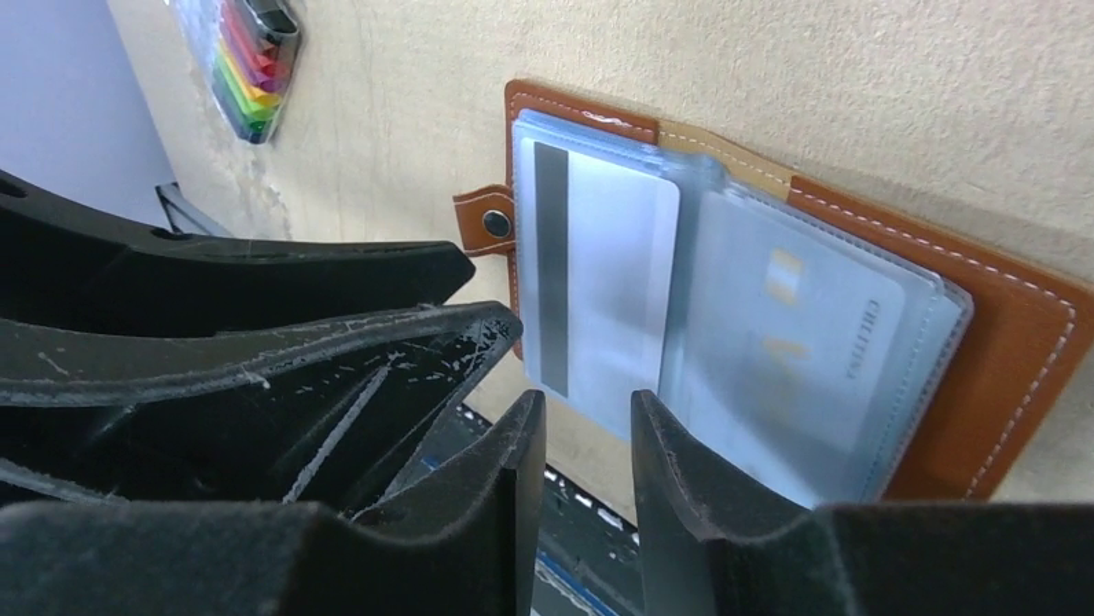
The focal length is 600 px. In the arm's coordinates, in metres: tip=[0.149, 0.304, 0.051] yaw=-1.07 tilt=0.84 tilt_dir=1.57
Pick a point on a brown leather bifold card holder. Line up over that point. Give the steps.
Brown leather bifold card holder: pixel (1034, 329)
Spot straight below the gripper: (661, 356)
Error right in the image ~ 0.078 m
Error up in the image ~ 0.036 m
Image right, in the arm's axes = (cos(yaw), sin(yaw)) = (cos(-1.07), sin(-1.07)) = (0.480, -0.877)
Image up, in the arm's axes = (-sin(yaw), cos(yaw)) = (0.877, 0.480)
Move = error right * image right + error up * image up = 0.078 * (0.480, -0.877) + 0.036 * (0.877, 0.480) = (0.069, -0.051) m
Goal = tip + move = (0.149, 0.304) + (0.069, -0.051) = (0.218, 0.253) m
Length of the move = sqrt(0.069**2 + (-0.051)**2) = 0.086 m
Lined up already (within 0.02 m)? 0.086 >= 0.02, so no
